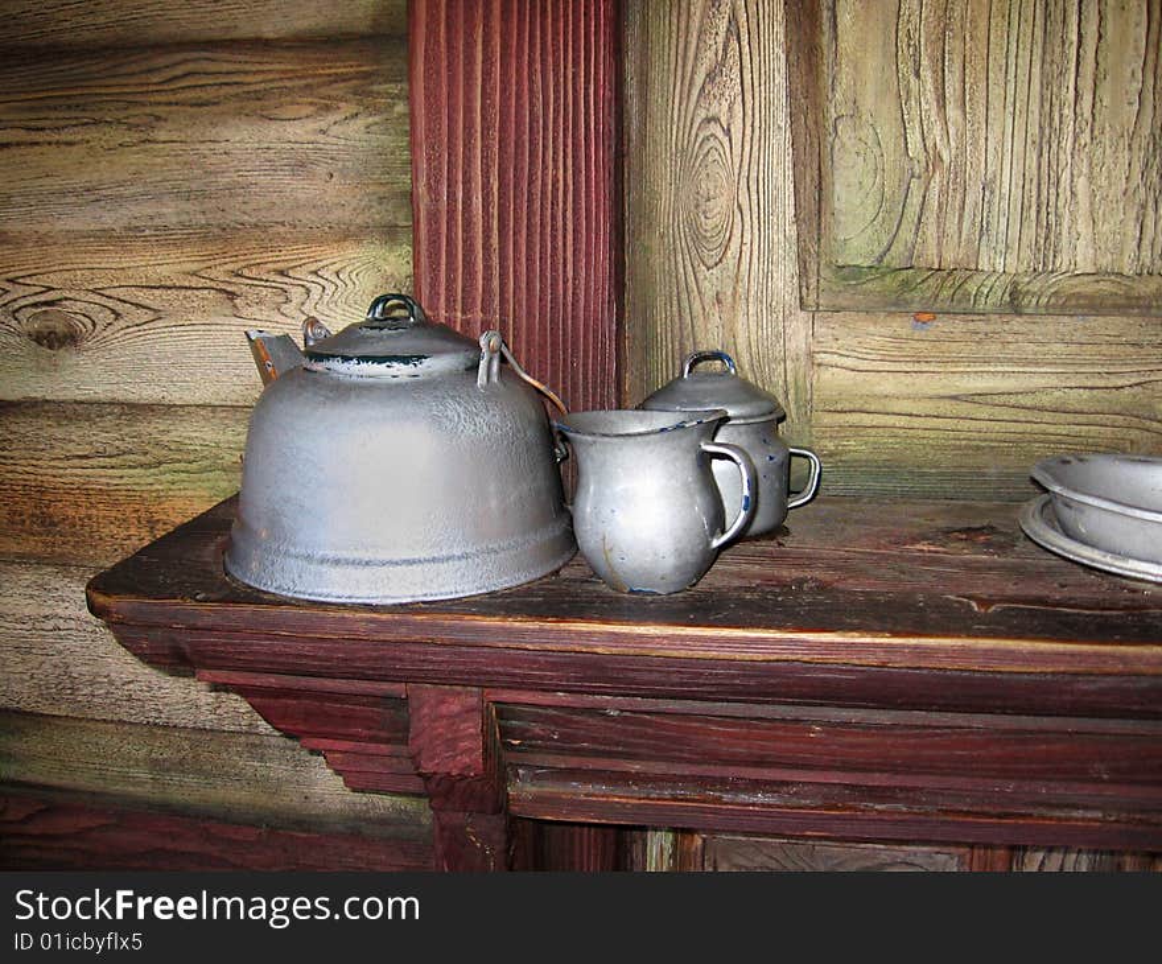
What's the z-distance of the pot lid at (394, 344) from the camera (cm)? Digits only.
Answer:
110.7
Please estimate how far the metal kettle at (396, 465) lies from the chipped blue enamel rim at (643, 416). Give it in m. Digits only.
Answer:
0.176
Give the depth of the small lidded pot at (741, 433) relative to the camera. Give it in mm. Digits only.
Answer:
1172
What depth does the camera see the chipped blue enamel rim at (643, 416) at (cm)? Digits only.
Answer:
112.6
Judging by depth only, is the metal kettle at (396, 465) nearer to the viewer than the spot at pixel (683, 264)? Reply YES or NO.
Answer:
YES
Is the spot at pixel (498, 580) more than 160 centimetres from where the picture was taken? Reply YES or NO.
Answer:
NO
